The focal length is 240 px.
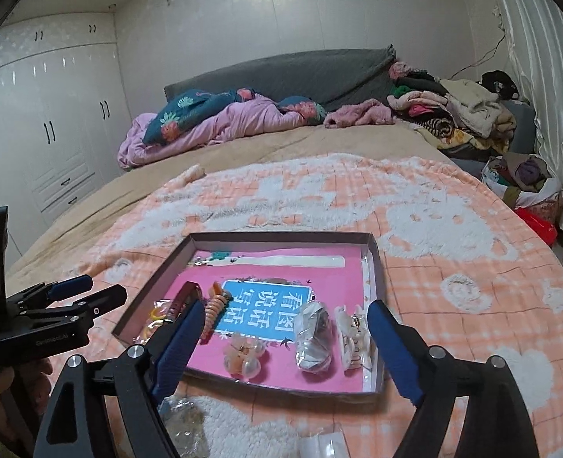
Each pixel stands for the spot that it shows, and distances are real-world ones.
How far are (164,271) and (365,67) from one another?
2044mm

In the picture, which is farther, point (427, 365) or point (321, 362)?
point (321, 362)

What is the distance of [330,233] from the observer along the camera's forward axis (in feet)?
1.12

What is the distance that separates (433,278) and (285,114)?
1.41 m

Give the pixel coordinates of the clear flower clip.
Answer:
(244, 355)

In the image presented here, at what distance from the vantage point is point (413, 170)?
1.916 ft

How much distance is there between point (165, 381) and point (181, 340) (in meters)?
0.02

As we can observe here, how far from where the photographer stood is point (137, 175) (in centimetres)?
121.6

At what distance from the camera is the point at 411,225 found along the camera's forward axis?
0.38 m

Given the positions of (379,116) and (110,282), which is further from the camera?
(379,116)

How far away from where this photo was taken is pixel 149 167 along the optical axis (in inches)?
52.54

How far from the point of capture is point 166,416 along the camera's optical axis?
0.561 ft

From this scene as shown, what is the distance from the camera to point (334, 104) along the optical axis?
174.6 cm

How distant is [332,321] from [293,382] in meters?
0.08

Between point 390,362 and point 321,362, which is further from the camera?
point 321,362

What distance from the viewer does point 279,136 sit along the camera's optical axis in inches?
50.43

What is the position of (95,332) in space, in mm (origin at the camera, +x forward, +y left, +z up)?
(263, 294, -157)

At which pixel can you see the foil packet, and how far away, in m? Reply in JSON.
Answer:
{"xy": [312, 341], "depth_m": 0.205}

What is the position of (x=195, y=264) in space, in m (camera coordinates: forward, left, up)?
(0.382, 0.145, -0.059)
